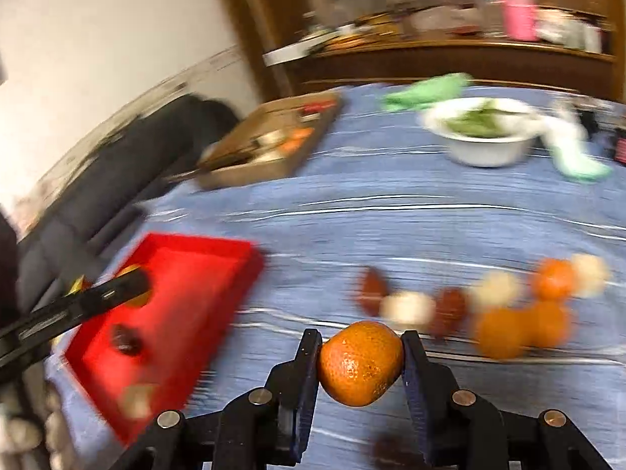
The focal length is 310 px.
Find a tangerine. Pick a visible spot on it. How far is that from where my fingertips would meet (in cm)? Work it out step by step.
Where the fingertips would meet: pixel (360, 342), depth ≈ 12.9 cm
Tangerine: pixel (361, 362), depth ≈ 9.8 cm
Ahead = object depth - fingertip depth = 9.8 - 12.9 = -3.1 cm
Right of the fingertips ≈ 0.0 cm
Down from the fingertips ≈ -0.2 cm
Straight-line distance = √(ahead² + right² + down²) = √((-3.1)² + 0.0² + (-0.2)²) = 3.1 cm
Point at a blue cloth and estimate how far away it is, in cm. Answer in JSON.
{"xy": [463, 223], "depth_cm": 28.3}
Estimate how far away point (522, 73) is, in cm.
58.7
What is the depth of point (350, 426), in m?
0.183
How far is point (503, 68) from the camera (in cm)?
60.6
